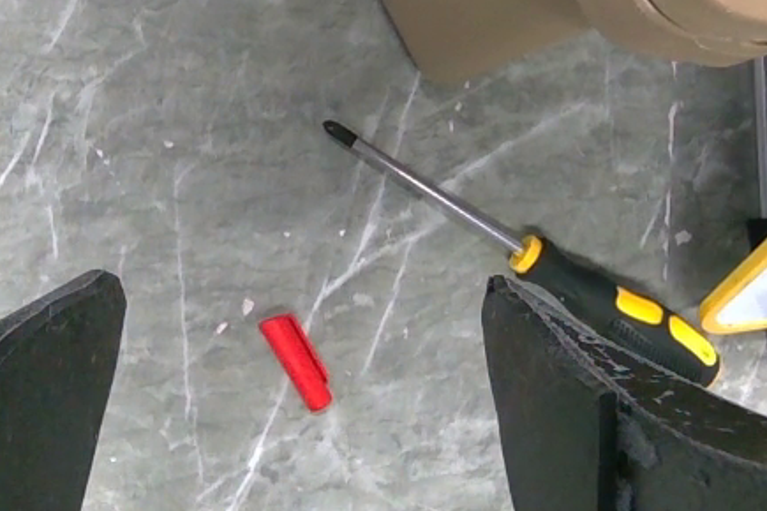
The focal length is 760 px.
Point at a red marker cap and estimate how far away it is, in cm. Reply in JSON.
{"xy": [295, 362], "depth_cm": 30.1}
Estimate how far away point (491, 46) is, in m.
0.257
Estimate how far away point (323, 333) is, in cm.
31.3
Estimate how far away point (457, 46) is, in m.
0.277
